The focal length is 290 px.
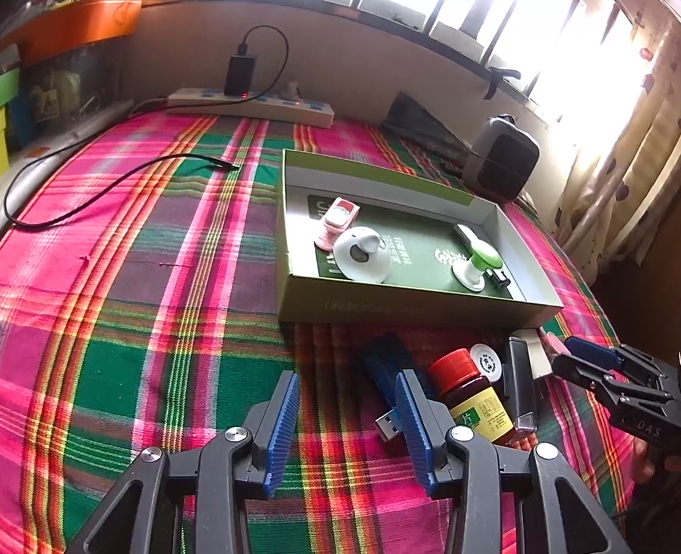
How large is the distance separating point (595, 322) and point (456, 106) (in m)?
0.47

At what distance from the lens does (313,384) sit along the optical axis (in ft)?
0.44

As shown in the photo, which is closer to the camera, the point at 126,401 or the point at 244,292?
the point at 126,401

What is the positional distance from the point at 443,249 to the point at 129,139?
0.37m

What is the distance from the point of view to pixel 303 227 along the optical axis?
0.21 meters

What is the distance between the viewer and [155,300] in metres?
0.14

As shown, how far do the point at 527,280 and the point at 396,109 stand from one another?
412 millimetres

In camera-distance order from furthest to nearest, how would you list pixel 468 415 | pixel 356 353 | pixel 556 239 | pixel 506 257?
1. pixel 556 239
2. pixel 506 257
3. pixel 356 353
4. pixel 468 415

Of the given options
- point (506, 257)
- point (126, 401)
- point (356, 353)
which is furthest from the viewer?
point (506, 257)

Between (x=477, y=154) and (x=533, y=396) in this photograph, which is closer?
(x=533, y=396)

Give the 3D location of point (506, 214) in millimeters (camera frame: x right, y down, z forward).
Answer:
(276, -110, 423)

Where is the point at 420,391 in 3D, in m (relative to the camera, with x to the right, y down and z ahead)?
(0.029, 0.041, 0.097)

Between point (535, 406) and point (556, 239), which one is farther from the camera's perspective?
point (556, 239)

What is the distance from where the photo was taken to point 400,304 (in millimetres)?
156

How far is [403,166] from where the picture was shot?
1.270 feet

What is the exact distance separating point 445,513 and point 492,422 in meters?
0.05

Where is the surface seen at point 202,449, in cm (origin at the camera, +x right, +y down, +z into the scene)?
(-4.0, 4.8, 6.6)

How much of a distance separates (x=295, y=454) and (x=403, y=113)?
1.850 ft

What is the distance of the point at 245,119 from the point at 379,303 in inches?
14.04

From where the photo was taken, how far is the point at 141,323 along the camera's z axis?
12.5 cm

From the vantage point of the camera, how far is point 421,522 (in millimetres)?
96

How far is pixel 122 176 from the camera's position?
199 millimetres

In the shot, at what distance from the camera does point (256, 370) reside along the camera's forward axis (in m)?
0.13
